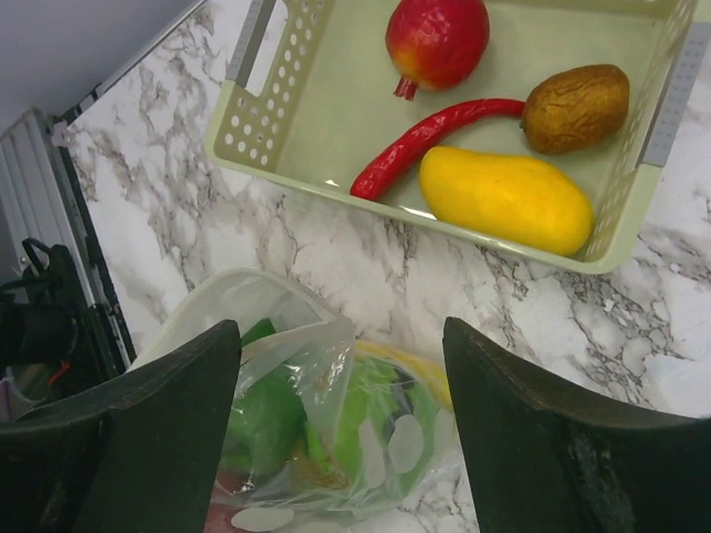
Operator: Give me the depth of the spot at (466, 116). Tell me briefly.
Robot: The spot at (466, 116) is at a depth of 32.4cm.
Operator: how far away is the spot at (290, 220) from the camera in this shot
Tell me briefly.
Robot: The camera sees the spot at (290, 220) at a depth of 39.5cm.
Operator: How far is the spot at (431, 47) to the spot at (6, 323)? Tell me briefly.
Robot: A straight line from the spot at (431, 47) to the spot at (6, 323) would be 43.2cm long.
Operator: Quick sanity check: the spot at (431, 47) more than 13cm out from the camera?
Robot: yep
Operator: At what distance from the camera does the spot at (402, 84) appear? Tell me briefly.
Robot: Measured from the camera, the spot at (402, 84) is 33.0cm away.
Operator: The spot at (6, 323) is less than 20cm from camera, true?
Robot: nope
